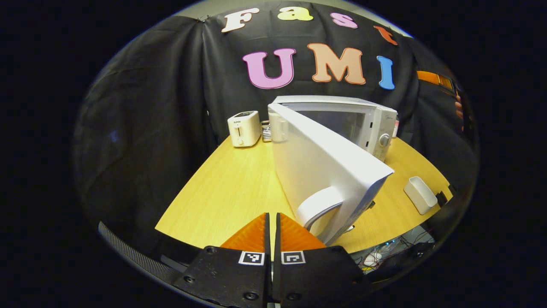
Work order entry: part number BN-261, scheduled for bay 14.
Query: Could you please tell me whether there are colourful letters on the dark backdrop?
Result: Yes, there are.
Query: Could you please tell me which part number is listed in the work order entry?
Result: The part number listed is BN-261.
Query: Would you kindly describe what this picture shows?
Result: A wide-angle view from a gripper shows a white appliance with its door open on a table, with other small objects nearby and colourful letters on a dark curtain behind.
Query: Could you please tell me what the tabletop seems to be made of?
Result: The tabletop seems to be made of light-coloured wood.
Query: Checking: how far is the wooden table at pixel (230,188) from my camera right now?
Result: 38.2cm.
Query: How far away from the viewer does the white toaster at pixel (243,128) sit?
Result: 58.3cm.
